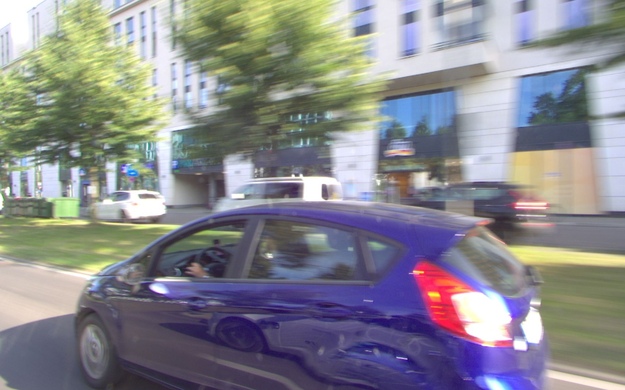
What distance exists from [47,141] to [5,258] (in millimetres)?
8490

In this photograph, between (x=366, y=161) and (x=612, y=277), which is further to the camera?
(x=366, y=161)

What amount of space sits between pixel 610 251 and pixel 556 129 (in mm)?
11103

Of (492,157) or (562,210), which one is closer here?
(562,210)

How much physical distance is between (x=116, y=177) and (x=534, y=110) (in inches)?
1533

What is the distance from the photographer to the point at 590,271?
19.8 feet

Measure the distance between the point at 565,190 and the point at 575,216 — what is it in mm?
1252

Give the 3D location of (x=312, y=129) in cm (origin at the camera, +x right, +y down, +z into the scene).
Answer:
(1, -159, 926)

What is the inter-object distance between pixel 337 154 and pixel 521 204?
54.1 feet

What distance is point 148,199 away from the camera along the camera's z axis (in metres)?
18.5

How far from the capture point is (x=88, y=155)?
16.3 m

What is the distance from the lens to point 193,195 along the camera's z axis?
37.5m

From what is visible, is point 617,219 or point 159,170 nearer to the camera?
point 617,219

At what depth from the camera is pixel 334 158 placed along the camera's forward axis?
2463cm

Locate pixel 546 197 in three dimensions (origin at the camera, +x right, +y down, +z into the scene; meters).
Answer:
(11.68, 0.13, 17.96)

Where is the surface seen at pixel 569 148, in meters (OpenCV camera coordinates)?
(12.42, -2.18, 17.42)

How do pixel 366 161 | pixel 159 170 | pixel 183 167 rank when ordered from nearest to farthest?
pixel 366 161, pixel 183 167, pixel 159 170

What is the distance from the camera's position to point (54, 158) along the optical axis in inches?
638

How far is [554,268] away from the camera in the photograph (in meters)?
6.25

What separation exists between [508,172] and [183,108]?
53.5 feet

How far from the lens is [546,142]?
17937 millimetres

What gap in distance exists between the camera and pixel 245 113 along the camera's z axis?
1121 centimetres

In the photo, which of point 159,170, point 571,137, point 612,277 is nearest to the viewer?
point 612,277
